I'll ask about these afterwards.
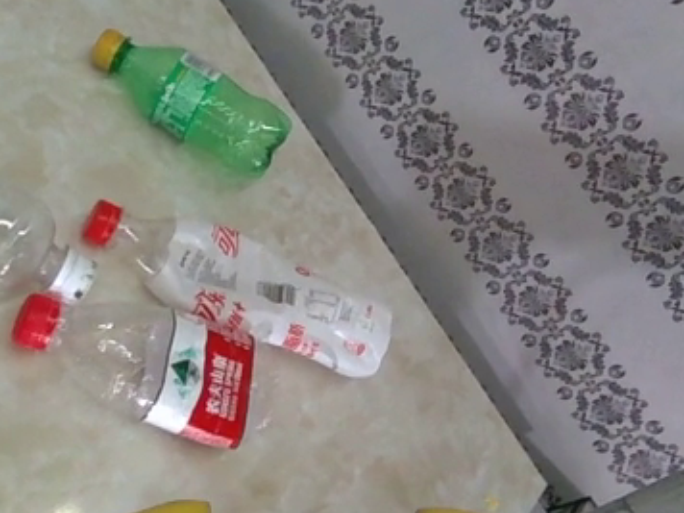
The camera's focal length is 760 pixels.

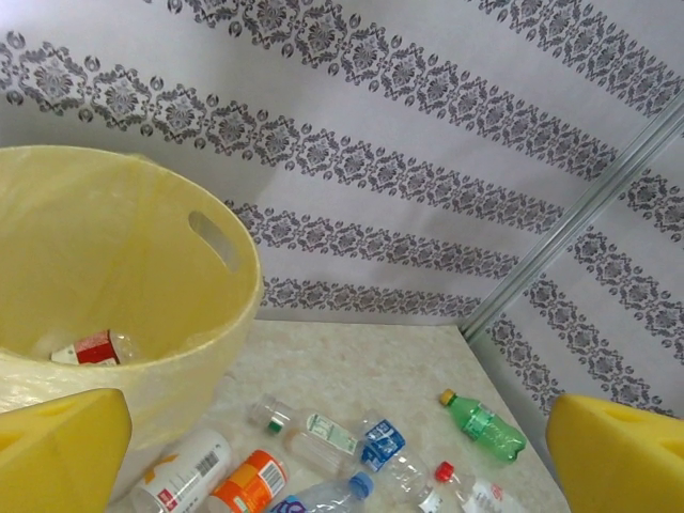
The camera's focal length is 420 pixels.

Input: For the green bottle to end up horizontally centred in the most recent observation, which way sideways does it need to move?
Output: left
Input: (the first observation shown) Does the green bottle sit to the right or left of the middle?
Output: left
